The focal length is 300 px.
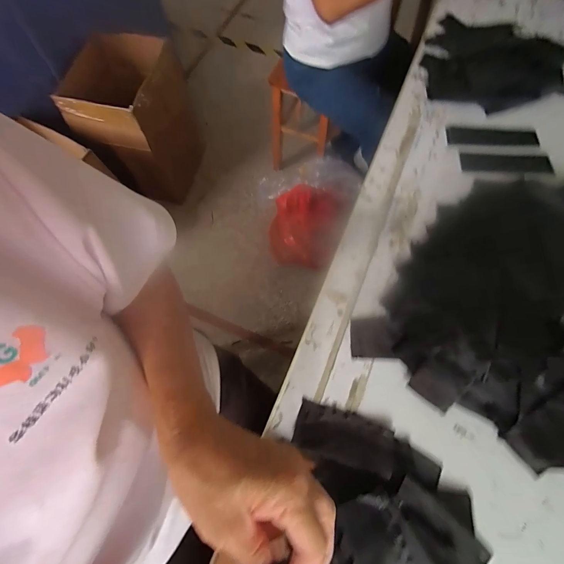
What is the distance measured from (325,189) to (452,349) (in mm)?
960

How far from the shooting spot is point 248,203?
1.410 metres

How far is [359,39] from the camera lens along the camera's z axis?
2.685 ft

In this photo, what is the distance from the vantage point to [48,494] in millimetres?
156

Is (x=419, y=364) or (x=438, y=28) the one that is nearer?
(x=419, y=364)

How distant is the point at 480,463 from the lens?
353 millimetres

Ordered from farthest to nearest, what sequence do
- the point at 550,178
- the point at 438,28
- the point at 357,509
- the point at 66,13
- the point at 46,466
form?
the point at 66,13
the point at 438,28
the point at 550,178
the point at 357,509
the point at 46,466

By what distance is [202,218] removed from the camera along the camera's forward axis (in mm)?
1382

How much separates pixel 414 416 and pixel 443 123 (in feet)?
1.669

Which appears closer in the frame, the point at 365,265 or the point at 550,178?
the point at 365,265

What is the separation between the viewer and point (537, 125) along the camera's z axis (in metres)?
0.532

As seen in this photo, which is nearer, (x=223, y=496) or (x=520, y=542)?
(x=223, y=496)

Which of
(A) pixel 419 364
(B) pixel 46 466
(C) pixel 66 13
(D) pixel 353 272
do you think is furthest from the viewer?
(C) pixel 66 13

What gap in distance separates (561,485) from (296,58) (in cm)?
108.9

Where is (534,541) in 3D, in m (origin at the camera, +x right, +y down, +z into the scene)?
(0.277, 0.285, 0.328)

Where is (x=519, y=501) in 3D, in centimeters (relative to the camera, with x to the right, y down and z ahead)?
(27.1, 25.0, 34.0)

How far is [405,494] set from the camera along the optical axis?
0.327 meters

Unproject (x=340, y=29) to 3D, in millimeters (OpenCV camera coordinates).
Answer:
(152, -656, 775)

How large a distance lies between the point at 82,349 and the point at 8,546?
0.098 meters

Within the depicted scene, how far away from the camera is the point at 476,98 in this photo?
0.552 metres

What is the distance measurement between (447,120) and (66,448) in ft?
2.259

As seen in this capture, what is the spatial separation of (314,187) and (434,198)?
0.780m

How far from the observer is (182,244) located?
4.372 ft
